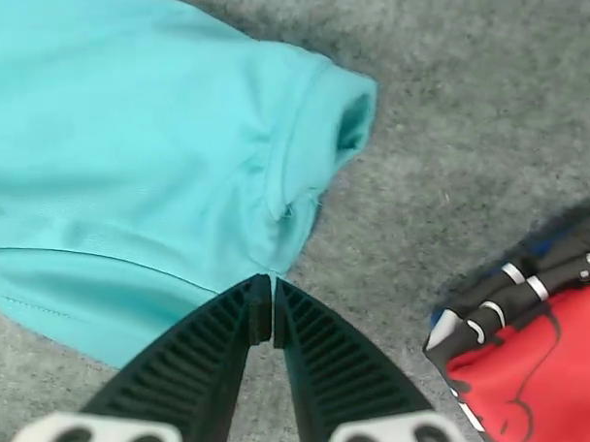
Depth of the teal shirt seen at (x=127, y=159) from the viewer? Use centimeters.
18.7 cm

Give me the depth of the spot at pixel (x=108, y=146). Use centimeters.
18.5 cm

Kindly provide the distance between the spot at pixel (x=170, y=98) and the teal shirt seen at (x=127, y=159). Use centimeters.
3.4 cm

